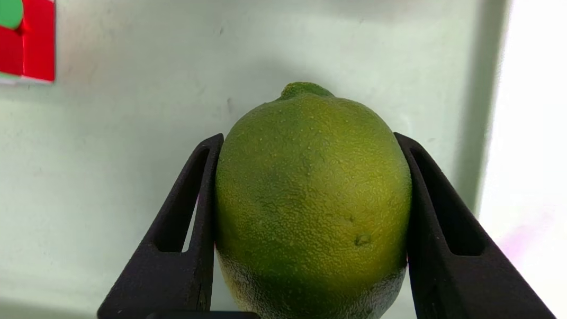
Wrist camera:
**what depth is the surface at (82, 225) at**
6 in

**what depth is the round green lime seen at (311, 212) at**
3 in

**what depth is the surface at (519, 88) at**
6 in

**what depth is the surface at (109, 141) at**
6 in

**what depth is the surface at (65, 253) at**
6 in

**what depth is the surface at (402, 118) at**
6 in

